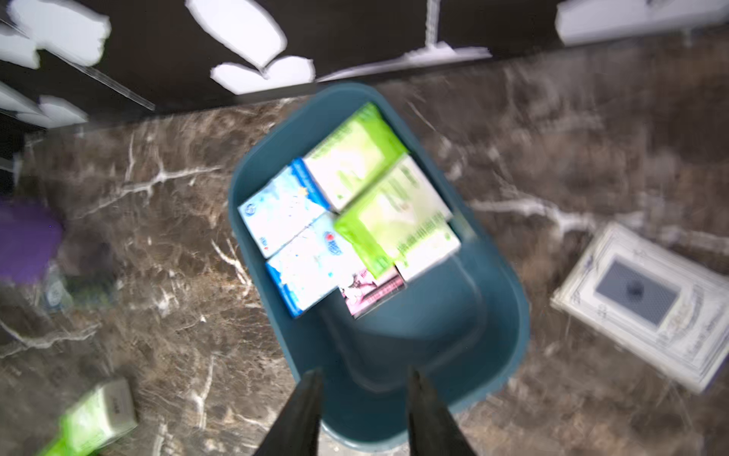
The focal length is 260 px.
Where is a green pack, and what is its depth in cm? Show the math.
Location: (398, 212)
Edges: (355, 250), (431, 184)
Apparent span = √((431 - 355)² + (250 - 184)²) = 101 px
Actual span ≈ 7.2 cm
Distance = focal length × actual span / apparent span = 260 × 7.2 / 101 = 18.5 cm
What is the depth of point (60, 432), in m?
0.328
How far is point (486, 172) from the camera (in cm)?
23.4
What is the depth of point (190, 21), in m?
0.265
